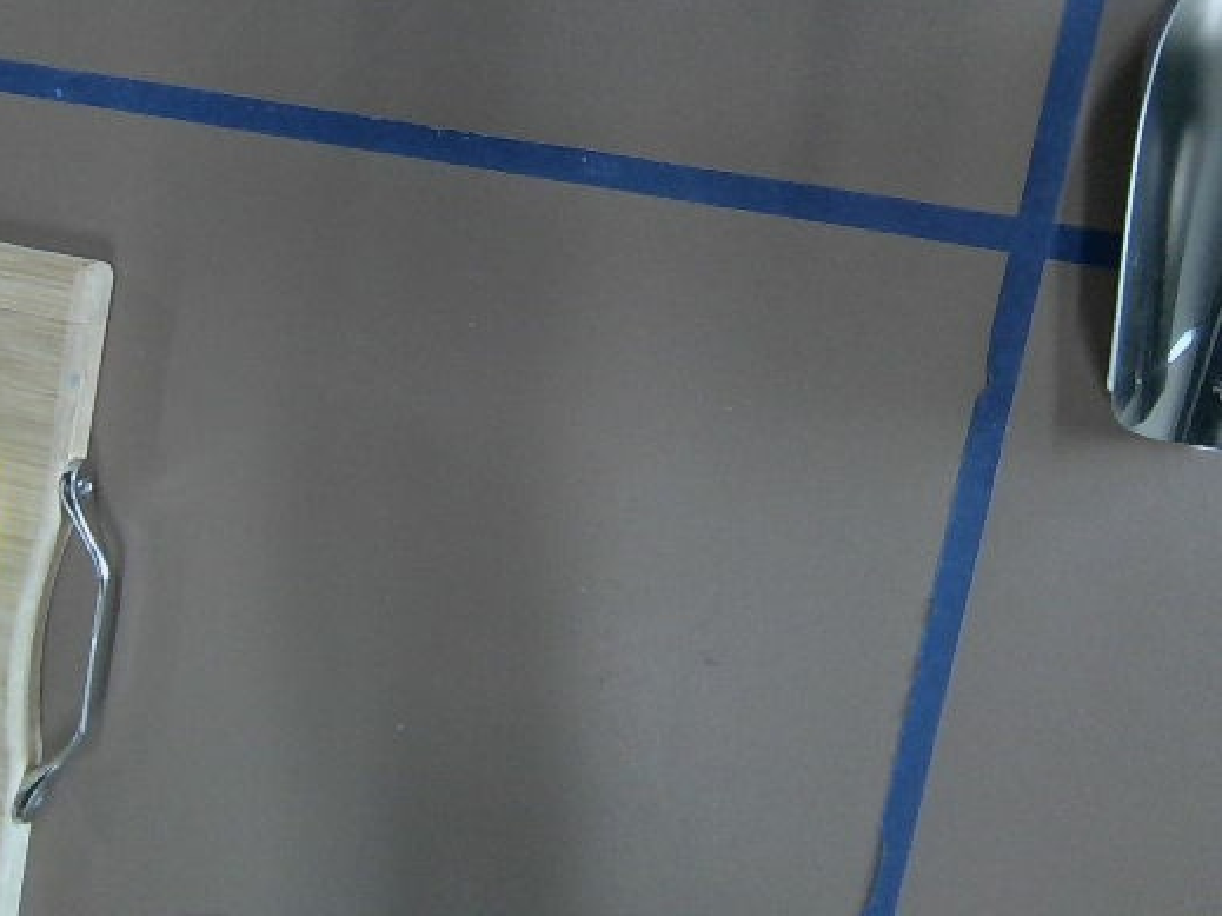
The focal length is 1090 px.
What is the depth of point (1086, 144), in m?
0.299
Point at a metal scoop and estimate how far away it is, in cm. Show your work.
Pixel: (1166, 328)
Opposite edges: (1164, 17), (1164, 439)
Size in pixels = 439 − 17 = 422 px
Physical size ≈ 11.0 cm
Depth = focal length × physical size / size in pixels = 1090 × 11.0 / 422 = 28.4 cm
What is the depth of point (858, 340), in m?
0.312
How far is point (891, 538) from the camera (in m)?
0.316
